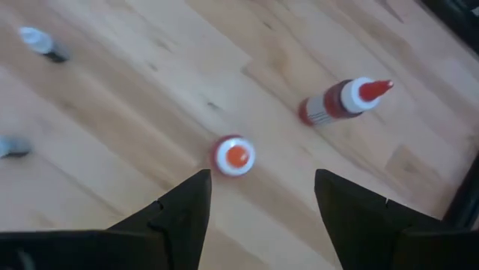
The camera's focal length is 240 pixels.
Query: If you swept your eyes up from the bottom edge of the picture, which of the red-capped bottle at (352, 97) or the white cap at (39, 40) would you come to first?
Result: The red-capped bottle
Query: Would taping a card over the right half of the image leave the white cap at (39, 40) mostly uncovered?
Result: Yes
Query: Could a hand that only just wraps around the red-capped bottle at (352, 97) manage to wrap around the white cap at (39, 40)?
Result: Yes
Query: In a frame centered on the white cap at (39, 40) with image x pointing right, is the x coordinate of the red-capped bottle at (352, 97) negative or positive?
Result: Positive
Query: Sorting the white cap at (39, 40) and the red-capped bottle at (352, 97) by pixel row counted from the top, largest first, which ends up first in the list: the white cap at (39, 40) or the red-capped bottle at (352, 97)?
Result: The red-capped bottle
